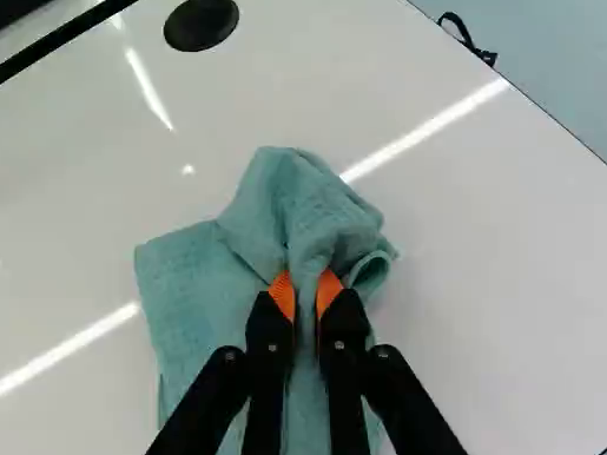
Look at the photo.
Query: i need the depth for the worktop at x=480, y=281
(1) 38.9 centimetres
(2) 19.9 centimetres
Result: (2)
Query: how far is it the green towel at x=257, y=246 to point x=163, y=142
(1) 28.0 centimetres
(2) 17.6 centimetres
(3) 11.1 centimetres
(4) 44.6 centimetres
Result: (2)
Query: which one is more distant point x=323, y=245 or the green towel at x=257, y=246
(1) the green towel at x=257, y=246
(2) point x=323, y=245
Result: (1)
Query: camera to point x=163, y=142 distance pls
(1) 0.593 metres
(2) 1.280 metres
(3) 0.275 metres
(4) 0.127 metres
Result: (3)
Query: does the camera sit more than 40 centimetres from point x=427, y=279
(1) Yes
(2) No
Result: (2)
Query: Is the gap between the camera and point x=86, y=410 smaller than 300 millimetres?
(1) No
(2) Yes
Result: (2)
